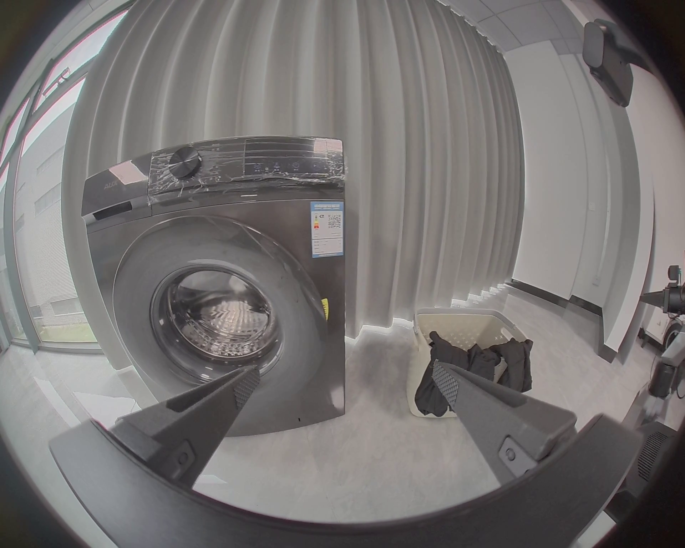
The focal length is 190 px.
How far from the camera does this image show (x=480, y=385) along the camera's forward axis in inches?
2.44

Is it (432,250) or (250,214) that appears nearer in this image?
(250,214)

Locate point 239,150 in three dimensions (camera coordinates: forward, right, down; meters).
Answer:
(0.262, -0.181, -0.218)

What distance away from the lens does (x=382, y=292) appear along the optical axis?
1.04 metres

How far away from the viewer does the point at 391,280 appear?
1.00 m

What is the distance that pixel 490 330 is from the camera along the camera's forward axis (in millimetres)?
611

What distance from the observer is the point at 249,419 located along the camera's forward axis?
0.44m

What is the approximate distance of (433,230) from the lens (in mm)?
1058

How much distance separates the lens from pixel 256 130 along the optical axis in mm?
593

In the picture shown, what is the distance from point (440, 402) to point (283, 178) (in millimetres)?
656

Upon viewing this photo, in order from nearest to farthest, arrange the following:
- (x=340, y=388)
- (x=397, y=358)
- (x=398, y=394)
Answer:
(x=340, y=388), (x=398, y=394), (x=397, y=358)

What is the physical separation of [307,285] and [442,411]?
0.52 meters

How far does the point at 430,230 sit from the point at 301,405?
1.11 meters

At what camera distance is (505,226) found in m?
1.36

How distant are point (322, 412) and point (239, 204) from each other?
646mm

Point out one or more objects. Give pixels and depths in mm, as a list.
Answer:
- control panel (243, 161): 268 mm

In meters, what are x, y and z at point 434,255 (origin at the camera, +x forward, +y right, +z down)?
(1.105, 0.591, -0.116)

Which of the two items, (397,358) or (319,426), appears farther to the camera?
(397,358)
